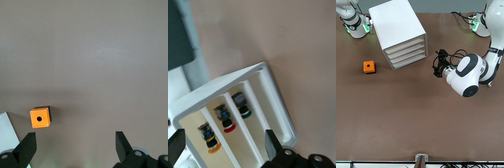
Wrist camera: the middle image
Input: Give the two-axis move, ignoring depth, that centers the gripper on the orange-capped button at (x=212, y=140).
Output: Left by 1.8 inches, down by 4.0 inches
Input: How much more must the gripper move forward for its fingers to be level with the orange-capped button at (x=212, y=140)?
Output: Approximately 7.5 inches
